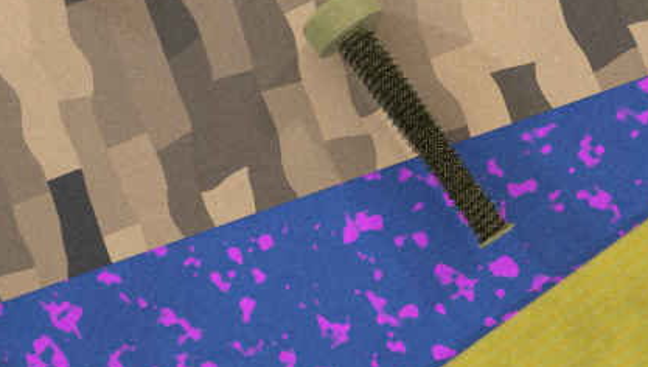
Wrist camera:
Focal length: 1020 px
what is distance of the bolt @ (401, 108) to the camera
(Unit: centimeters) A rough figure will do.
Around 19 cm
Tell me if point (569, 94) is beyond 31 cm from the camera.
No
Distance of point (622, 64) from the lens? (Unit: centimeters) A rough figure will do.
Around 20 cm
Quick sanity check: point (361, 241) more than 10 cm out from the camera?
Yes
